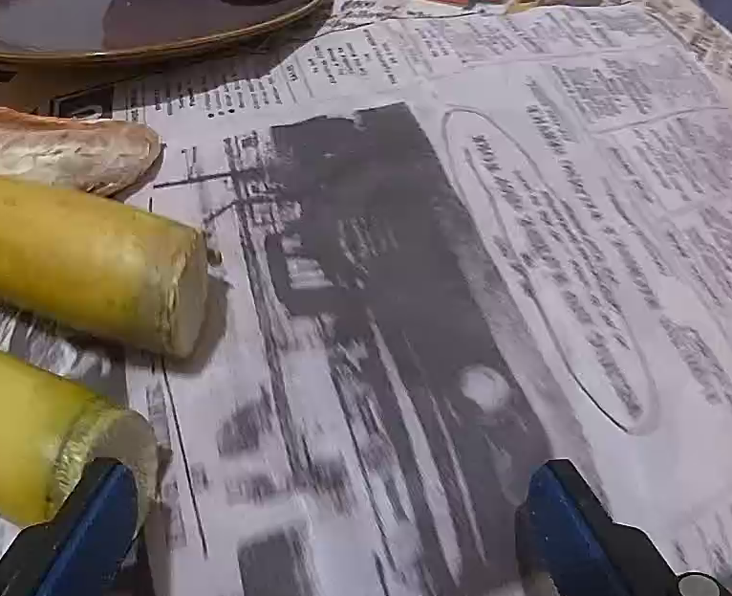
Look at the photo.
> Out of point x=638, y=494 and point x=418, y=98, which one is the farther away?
Point x=418, y=98, I'd say.
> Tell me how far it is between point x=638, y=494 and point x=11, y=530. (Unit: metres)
Looks like 0.159m.
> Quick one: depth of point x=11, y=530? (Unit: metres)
Somewhere near 0.117m.
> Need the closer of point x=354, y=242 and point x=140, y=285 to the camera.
It's point x=140, y=285.
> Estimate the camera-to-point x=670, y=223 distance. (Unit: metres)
Maybe 0.194m.
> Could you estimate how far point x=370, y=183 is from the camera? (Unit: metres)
0.194m or so.
